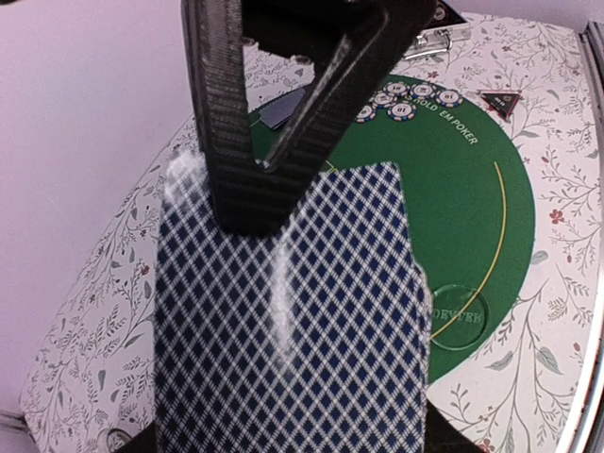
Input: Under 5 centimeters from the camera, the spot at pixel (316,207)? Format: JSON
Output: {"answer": false}
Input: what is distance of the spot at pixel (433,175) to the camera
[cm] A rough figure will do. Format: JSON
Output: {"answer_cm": 34}
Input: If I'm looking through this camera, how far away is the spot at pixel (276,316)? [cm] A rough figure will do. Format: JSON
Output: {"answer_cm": 6}
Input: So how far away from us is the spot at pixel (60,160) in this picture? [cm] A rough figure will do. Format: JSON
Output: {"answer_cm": 42}
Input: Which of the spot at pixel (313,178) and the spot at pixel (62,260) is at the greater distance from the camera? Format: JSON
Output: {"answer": "spot at pixel (62,260)"}
